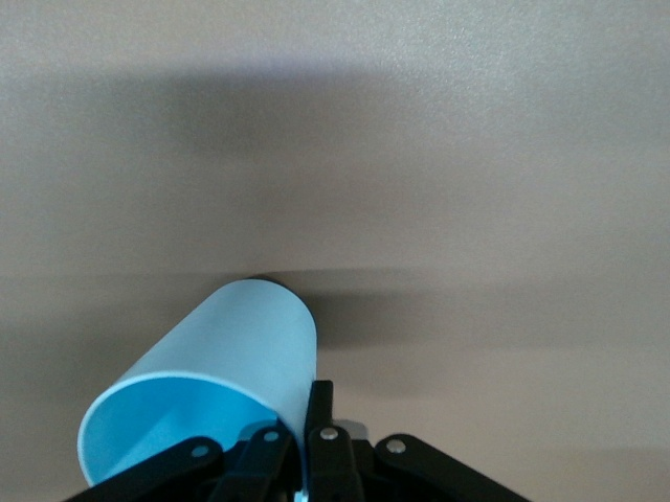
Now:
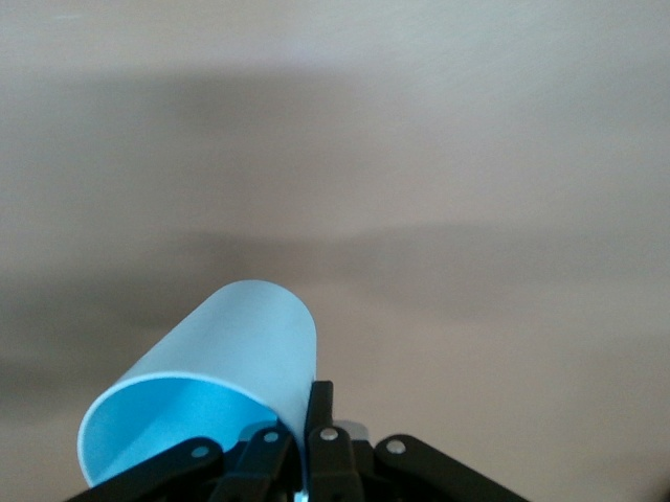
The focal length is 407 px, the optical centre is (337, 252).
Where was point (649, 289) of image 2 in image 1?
[546, 404]
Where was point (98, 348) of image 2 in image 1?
out of view
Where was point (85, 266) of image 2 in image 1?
out of view
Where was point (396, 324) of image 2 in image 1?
hidden
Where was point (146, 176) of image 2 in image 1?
out of view
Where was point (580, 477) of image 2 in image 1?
out of view
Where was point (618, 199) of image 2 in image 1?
[484, 293]
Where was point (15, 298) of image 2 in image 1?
out of view
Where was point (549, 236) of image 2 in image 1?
[398, 340]
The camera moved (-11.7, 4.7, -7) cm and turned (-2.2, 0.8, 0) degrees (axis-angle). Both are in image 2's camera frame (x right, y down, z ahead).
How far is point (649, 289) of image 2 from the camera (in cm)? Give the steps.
Match in image 1: (546, 404)
Lens distortion: small
Corrected for the turn = (546, 404) rotated by (2.2, -0.8, 0) degrees = (536, 385)
Parallax in x = 536 - 649 = -113 px
Pixels from centre = 536 - 337 = 199 px
Depth = (focal length * move right - pixels from centre * move ahead) / parallax = (407 * (-11.7) - 199 * (-7)) / (-113) = (-4761.9 - (-1393)) / (-113) = -3368.9 / (-113) = 29.8 cm
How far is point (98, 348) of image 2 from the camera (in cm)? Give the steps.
Match in image 1: out of view, so can't triangulate
Depth: about 32.0 cm
